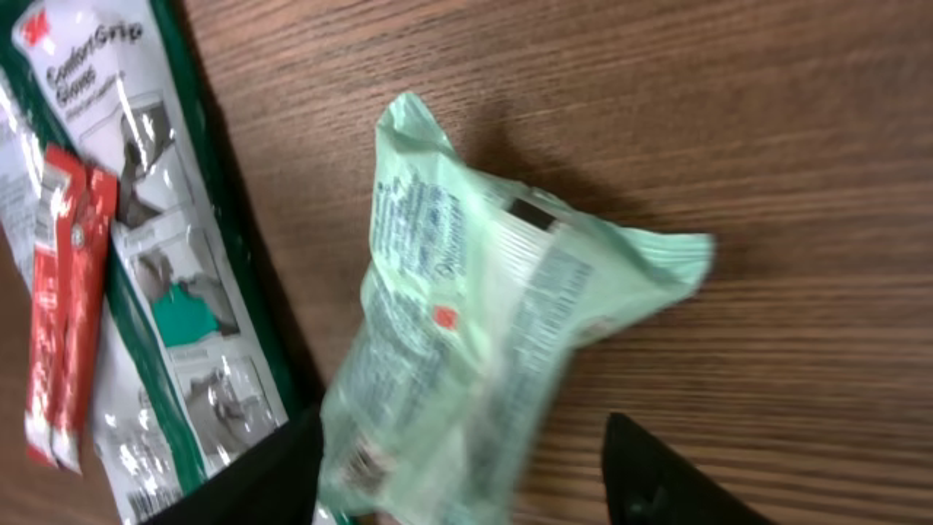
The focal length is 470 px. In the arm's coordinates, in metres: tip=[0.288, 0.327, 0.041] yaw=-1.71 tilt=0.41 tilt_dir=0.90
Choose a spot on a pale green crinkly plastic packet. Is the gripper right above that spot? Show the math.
Pale green crinkly plastic packet: pixel (506, 279)
Going straight down, the gripper lands at: (480, 405)
Offset right in the image ≈ 0.007 m
Offset up in the image ≈ 0.030 m
Image right, in the arm's axes = (cos(yaw), sin(yaw)) = (cos(-1.71), sin(-1.71)) = (-0.139, -0.990)
Image up, in the arm's axes = (-sin(yaw), cos(yaw)) = (0.990, -0.139)
Move = offset right × image right + offset up × image up = 0.007 × (-0.139, -0.990) + 0.030 × (0.990, -0.139) = (0.029, -0.011) m
Target = tip + move = (0.288, 0.327) + (0.029, -0.011) = (0.317, 0.316) m
Distance to move = √(0.029² + (-0.011)²) = 0.031 m
Lined up (within 0.02 m)? 0.031 ≥ 0.02, so no
